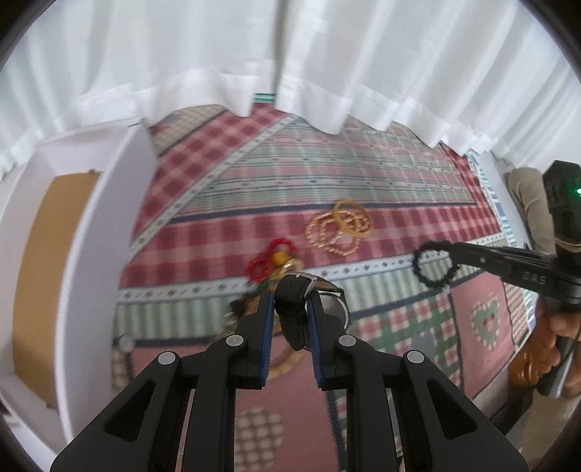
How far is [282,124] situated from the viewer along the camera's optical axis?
0.409 meters

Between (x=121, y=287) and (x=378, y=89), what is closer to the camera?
(x=121, y=287)

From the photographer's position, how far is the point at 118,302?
0.223m

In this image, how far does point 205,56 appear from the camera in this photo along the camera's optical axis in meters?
0.292

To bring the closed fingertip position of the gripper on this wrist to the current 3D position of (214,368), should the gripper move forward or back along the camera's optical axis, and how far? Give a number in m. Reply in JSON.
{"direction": "back", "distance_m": 0.072}

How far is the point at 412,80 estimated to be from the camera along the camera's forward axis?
0.334m

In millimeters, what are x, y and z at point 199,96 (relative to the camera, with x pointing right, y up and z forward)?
(-189, 305, 377)

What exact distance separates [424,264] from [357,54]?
36.9 cm

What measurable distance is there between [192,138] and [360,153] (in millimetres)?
326

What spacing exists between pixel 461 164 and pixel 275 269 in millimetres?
646

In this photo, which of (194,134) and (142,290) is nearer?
(142,290)

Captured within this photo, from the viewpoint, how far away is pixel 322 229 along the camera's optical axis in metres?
0.316

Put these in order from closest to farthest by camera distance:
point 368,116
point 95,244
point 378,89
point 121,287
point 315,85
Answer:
point 95,244 < point 121,287 < point 315,85 < point 378,89 < point 368,116

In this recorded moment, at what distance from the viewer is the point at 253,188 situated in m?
0.330

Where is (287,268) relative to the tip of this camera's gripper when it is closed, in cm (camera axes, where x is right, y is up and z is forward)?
(-0.2, 0.0, 14.8)

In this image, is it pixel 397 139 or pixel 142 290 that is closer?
pixel 142 290

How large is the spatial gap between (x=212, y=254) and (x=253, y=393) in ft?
0.589

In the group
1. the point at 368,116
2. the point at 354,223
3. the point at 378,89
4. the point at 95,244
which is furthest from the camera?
the point at 368,116

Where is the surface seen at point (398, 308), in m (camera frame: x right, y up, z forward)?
(0.157, -0.097, 0.284)

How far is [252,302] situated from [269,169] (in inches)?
8.37

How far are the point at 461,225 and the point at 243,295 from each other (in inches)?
18.25

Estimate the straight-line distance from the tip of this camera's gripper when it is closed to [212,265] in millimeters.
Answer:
169

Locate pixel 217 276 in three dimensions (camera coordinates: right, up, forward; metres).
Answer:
(-0.088, -0.045, 0.265)

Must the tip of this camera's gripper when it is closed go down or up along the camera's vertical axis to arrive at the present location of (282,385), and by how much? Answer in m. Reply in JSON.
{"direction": "down", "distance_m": 0.134}

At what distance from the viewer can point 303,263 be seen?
292 millimetres

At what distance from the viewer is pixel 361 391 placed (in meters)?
0.050

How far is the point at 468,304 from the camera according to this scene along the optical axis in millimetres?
305
